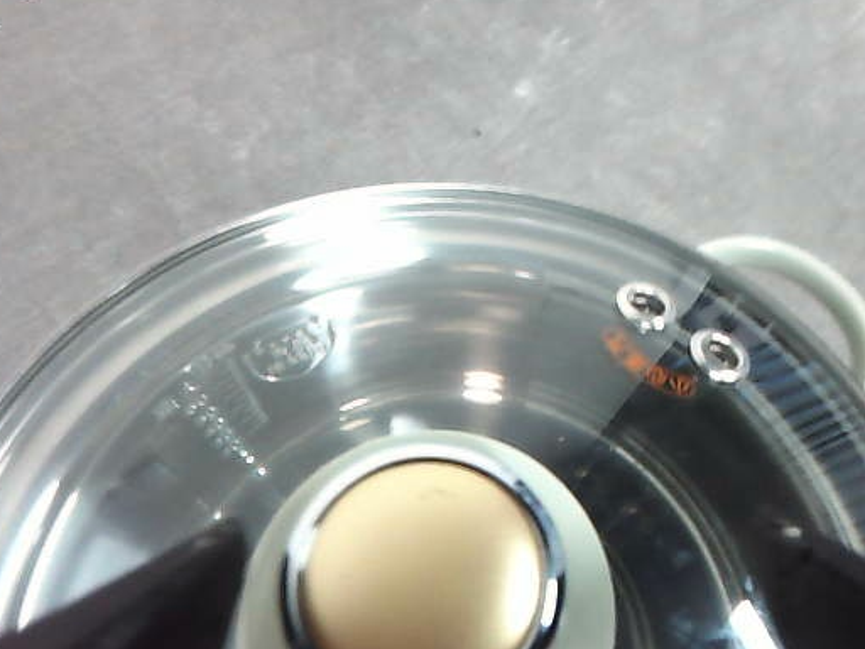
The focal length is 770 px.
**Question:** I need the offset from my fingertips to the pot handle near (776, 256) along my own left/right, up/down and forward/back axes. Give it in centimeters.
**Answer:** 8.6 cm right, 2.5 cm up and 12.4 cm forward

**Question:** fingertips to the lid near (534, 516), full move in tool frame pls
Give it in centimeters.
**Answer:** 0.6 cm right, 0.5 cm up and 0.2 cm back

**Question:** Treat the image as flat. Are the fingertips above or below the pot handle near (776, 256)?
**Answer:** below

